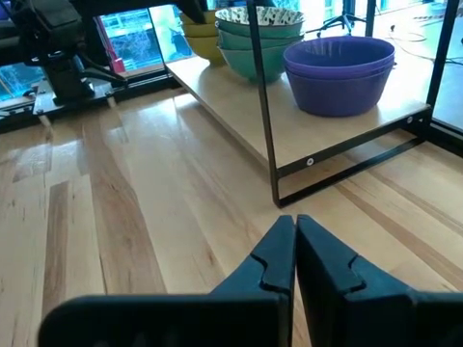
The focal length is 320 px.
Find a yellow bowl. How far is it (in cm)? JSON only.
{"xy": [202, 44], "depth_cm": 48.0}
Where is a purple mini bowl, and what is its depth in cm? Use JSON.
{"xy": [329, 97], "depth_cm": 31.5}
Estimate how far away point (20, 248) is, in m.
0.291
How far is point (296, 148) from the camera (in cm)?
29.6
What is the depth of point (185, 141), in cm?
42.1
